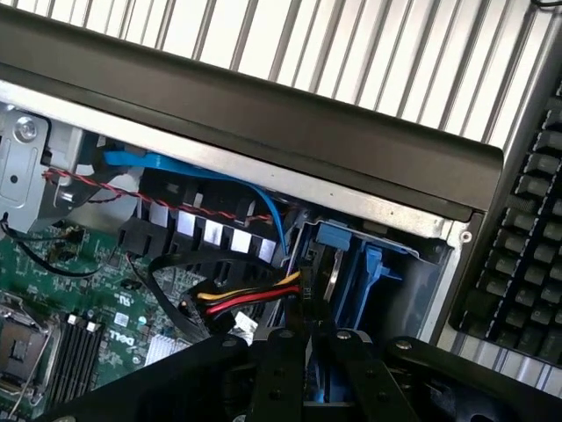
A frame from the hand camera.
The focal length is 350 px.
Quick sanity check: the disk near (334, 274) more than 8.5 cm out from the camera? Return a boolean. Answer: True
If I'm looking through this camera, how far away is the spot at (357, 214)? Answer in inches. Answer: 6.1 in
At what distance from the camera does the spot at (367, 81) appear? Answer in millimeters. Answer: 324 mm
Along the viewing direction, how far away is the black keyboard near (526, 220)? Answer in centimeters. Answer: 27.6 cm
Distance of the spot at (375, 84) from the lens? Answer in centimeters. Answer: 32.4 cm
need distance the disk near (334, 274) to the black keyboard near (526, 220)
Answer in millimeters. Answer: 197 mm
